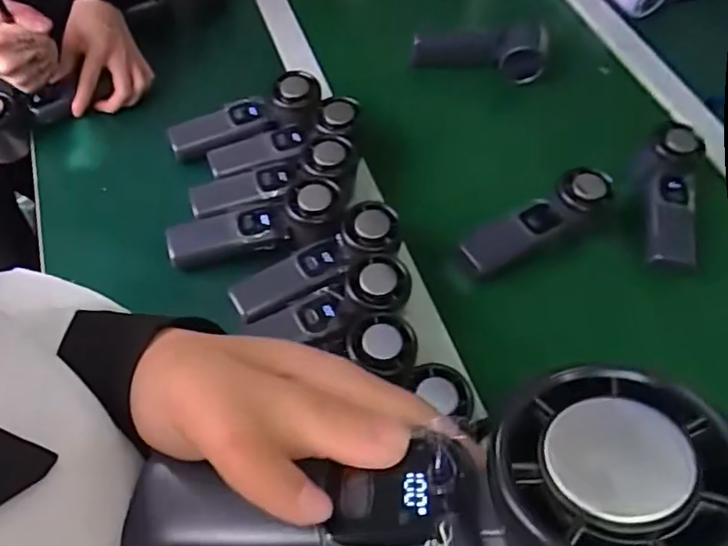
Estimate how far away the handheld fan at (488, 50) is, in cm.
72.9
